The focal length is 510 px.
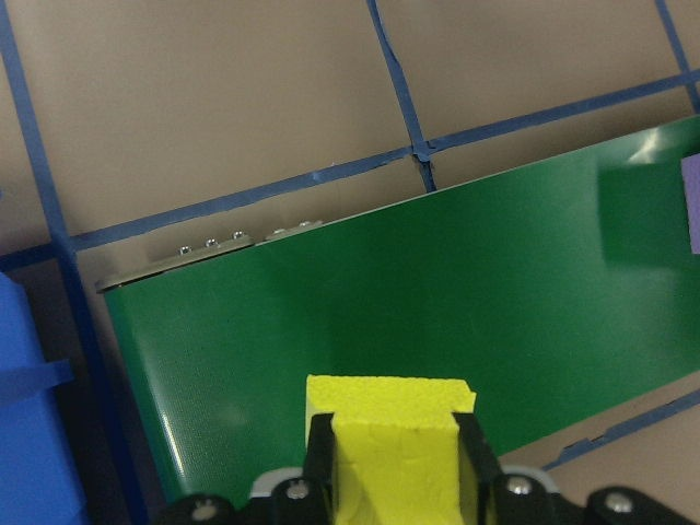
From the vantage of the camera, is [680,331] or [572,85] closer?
[680,331]

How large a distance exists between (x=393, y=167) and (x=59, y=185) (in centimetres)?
21.8

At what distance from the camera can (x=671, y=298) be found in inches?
11.93

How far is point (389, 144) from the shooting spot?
0.358 m

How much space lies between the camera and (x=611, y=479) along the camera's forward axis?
357 mm

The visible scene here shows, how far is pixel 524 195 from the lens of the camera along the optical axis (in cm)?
29.3

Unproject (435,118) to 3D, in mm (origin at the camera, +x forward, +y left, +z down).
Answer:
(366, -59, -104)

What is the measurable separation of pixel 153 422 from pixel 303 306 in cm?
9.3

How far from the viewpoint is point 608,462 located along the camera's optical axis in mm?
358

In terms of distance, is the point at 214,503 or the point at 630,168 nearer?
the point at 214,503

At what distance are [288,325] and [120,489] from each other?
15.5 cm

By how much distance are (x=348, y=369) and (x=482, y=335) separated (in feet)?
0.252

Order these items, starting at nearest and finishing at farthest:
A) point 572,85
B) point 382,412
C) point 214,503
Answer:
point 214,503
point 382,412
point 572,85

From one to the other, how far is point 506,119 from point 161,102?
0.244 m

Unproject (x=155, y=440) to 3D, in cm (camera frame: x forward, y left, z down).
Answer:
(25.0, 9.8, 8.8)

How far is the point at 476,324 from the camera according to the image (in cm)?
27.9

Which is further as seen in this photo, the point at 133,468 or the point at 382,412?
the point at 133,468

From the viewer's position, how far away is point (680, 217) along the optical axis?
1.020ft

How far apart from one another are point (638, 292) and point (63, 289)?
0.348m

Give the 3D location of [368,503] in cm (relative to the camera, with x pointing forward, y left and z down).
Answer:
(14.0, -0.4, 6.7)

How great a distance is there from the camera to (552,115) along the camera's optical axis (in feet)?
1.252

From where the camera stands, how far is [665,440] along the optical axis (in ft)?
1.211

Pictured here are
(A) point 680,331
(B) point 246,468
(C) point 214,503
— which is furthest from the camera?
(A) point 680,331
